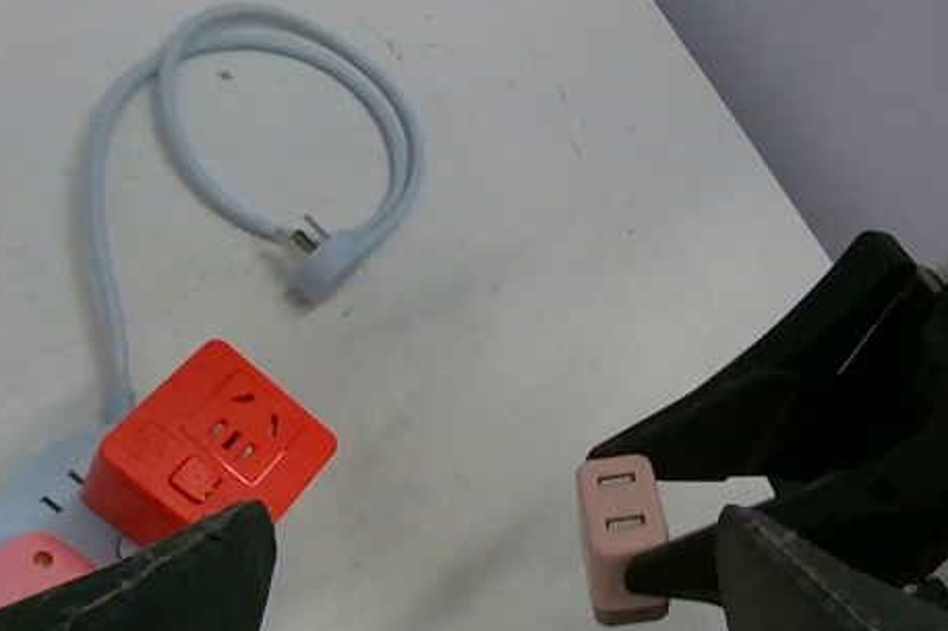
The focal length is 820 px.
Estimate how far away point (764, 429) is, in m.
0.28
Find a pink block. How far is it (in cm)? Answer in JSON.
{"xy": [621, 507], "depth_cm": 26.1}
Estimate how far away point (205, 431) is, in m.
0.27
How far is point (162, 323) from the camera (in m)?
0.36
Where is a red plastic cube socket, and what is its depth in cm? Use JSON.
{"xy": [216, 439], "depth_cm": 27.3}
